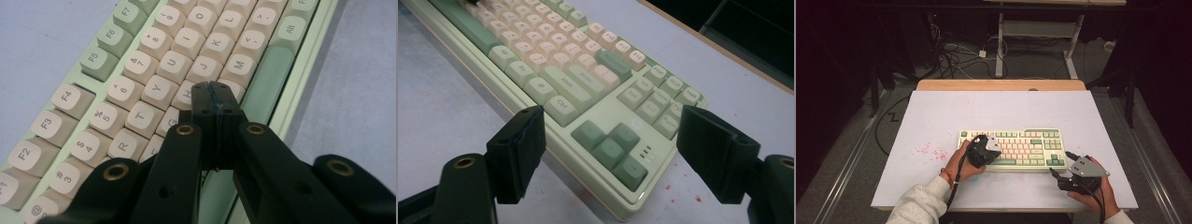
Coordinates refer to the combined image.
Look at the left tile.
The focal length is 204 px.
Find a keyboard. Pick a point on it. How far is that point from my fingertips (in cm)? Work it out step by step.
Where the fingertips would meet: pixel (207, 103), depth ≈ 10.8 cm
Keyboard: pixel (140, 70), depth ≈ 12.2 cm
Ahead = object depth − fingertip depth = 12.2 − 10.8 = 1.4 cm
Right of the fingertips ≈ -3.9 cm
Down from the fingertips ≈ -2.1 cm
Total distance = √(ahead² + right² + down²) = √(1.4² + (-3.9)² + (-2.1)²) = 4.6 cm
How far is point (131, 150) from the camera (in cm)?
11.0
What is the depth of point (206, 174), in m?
0.105
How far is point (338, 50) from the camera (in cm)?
14.4
